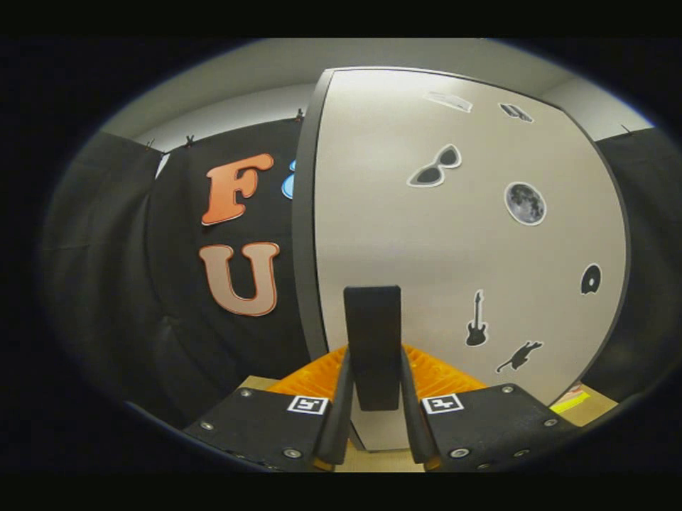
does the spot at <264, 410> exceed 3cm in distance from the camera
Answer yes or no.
yes
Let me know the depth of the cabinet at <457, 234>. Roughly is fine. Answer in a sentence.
The photo places the cabinet at <457, 234> at a depth of 15cm.
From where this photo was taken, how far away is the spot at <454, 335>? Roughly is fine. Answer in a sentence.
From the lens, the spot at <454, 335> is about 16cm away.
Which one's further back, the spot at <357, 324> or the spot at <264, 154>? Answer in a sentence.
Between the spot at <357, 324> and the spot at <264, 154>, the one lying at greater depth is the spot at <264, 154>.
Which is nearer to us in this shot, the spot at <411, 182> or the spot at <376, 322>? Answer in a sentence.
Between the spot at <411, 182> and the spot at <376, 322>, the one that comes first in depth is the spot at <376, 322>.
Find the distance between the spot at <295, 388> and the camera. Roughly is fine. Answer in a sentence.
The camera sees the spot at <295, 388> at a depth of 9cm.
